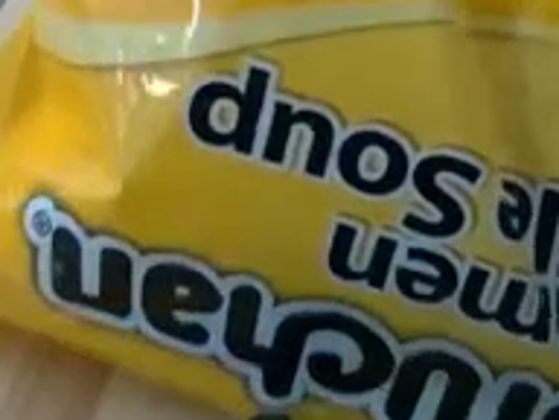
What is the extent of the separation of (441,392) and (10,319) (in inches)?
1.86

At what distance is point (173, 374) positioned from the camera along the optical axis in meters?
0.100

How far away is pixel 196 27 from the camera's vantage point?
3.70 inches

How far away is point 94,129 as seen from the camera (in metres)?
0.099

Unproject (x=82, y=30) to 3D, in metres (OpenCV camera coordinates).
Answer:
(-0.019, -0.018, 0.099)

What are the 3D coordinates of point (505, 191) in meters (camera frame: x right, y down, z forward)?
(0.022, -0.002, 0.090)

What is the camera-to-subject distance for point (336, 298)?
3.73 inches

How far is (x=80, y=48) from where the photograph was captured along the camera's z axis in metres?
0.099

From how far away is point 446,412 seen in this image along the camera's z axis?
0.094m

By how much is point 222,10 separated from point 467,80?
0.024m

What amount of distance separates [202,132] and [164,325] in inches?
0.80

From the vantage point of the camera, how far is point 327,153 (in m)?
0.093

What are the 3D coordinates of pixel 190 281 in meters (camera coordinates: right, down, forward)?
(-0.009, 0.007, 0.098)

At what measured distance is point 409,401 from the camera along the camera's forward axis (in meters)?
0.095

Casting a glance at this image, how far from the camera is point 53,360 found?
0.353 feet

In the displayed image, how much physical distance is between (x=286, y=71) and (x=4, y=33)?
6.4cm
